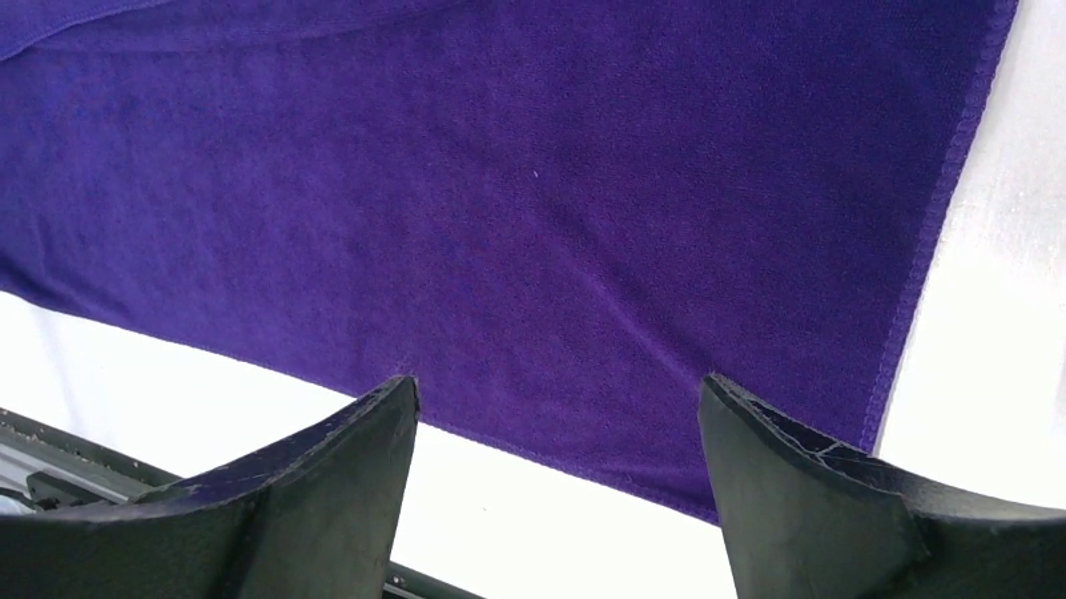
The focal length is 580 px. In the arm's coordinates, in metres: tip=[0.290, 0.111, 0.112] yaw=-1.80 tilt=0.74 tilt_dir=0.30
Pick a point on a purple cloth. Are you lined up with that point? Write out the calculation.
Purple cloth: at (554, 205)
Where the gripper would land if lowered straight down: (661, 303)
Offset right in the image ≈ -0.049 m
Offset up in the image ≈ 0.039 m
Image right, in the arm's axes = (cos(yaw), sin(yaw)) = (cos(-1.80), sin(-1.80)) = (-0.227, -0.974)
Image up, in the arm's axes = (-sin(yaw), cos(yaw)) = (0.974, -0.227)
Move = offset right * image right + offset up * image up = -0.049 * (-0.227, -0.974) + 0.039 * (0.974, -0.227) = (0.049, 0.039) m
Goal = tip + move = (0.290, 0.111) + (0.049, 0.039) = (0.339, 0.150) m
Length of the move = sqrt(0.049^2 + 0.039^2) = 0.063 m
Lined up (within 0.02 m)? 0.063 >= 0.02, so no
